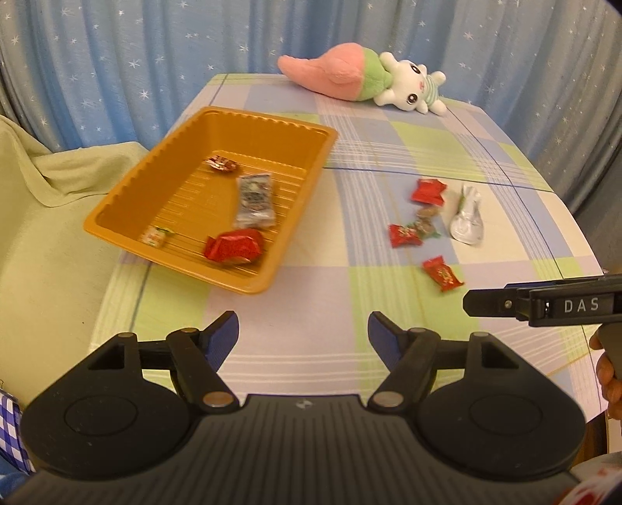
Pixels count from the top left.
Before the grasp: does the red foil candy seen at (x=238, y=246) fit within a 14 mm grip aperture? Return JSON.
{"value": false}
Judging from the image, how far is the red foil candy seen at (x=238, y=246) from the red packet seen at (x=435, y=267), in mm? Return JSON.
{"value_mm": 221}
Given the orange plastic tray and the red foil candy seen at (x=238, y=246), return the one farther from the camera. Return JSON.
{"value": "orange plastic tray"}
